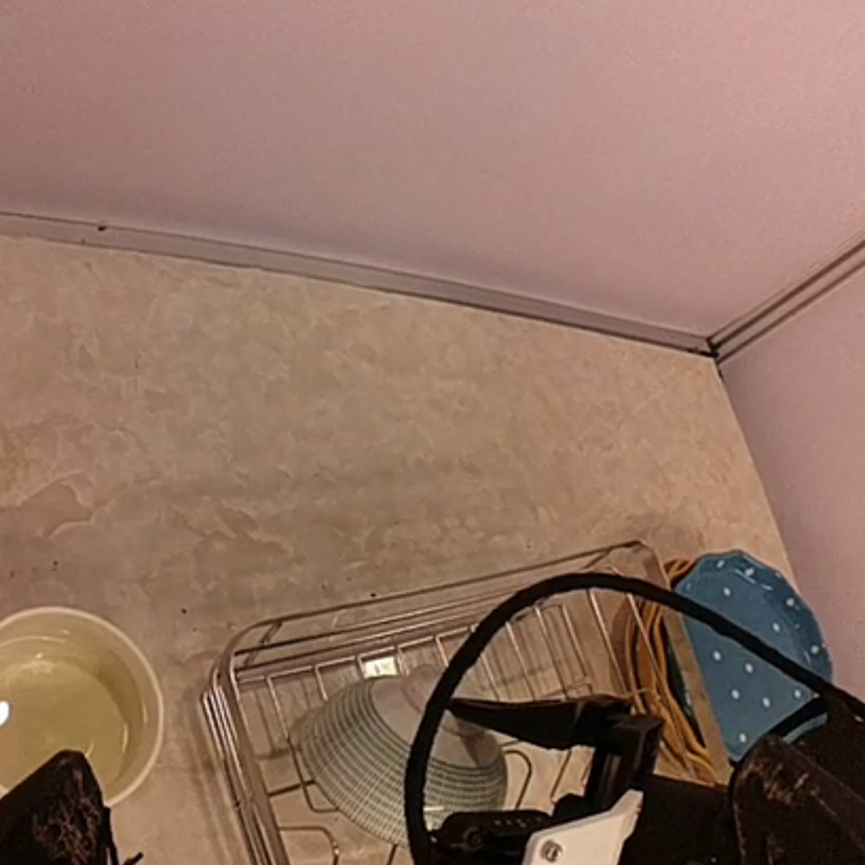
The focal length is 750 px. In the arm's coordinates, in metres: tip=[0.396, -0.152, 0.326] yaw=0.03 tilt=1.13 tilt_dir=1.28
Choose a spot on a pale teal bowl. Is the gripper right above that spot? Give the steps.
Pale teal bowl: at (364, 751)
Where the gripper would land: (73, 816)
Offset right in the image ~ 0.114 m
Offset up in the image ~ 0.041 m
Image right, in the arm's axes = (cos(yaw), sin(yaw)) = (cos(0.03), sin(0.03)) = (1.000, 0.030)
Image up, in the arm's axes = (-sin(yaw), cos(yaw)) = (-0.030, 1.000)
Move = offset right * image right + offset up * image up = 0.114 * (1.000, 0.030) + 0.041 * (-0.030, 1.000) = (0.113, 0.044) m
Goal = tip + move = (0.396, -0.152) + (0.113, 0.044) = (0.509, -0.108) m
Distance to move = sqrt(0.113**2 + 0.044**2) = 0.121 m
Lined up (within 0.02 m)? 0.121 >= 0.02, so no
